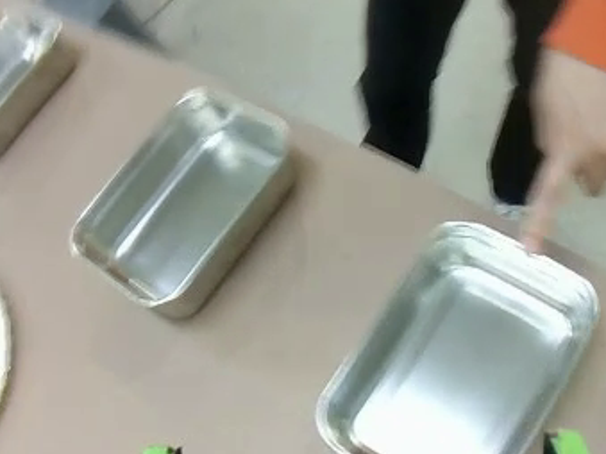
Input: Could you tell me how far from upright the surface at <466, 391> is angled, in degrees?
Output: 89
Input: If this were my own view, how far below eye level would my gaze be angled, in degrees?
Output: 59
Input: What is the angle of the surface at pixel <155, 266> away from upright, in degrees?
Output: 89
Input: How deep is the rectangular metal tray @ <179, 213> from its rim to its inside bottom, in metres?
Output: 0.054
